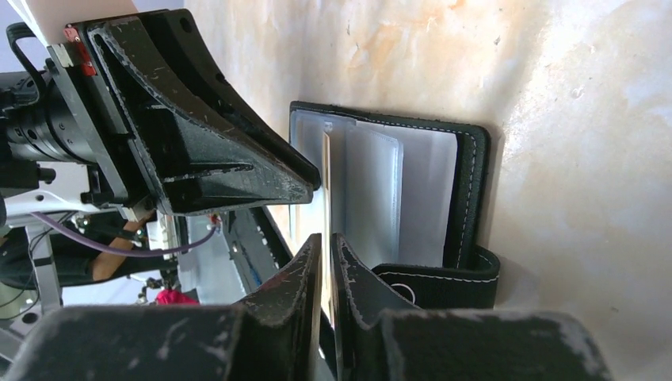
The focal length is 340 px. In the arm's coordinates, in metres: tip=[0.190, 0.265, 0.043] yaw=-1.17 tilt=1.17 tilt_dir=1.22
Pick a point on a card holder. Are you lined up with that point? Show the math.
Card holder: pixel (406, 162)
Where the gripper would land, going straight down: (373, 231)
Offset right in the picture ≈ 0.023 m
Offset up in the picture ≈ 0.035 m
Picture right, in the arm's axes = (cos(yaw), sin(yaw)) = (cos(-1.17), sin(-1.17)) = (0.390, -0.921)
Picture up, in the arm's axes = (-sin(yaw), cos(yaw)) = (0.921, 0.390)
Move = offset right * picture right + offset up * picture up = 0.023 * (0.390, -0.921) + 0.035 * (0.921, 0.390) = (0.041, -0.008) m
Goal = tip + move = (0.190, 0.265) + (0.041, -0.008) = (0.231, 0.257) m
Length of the move = sqrt(0.041^2 + (-0.008)^2) = 0.042 m
Lined up (within 0.02 m)? 0.042 >= 0.02, so no
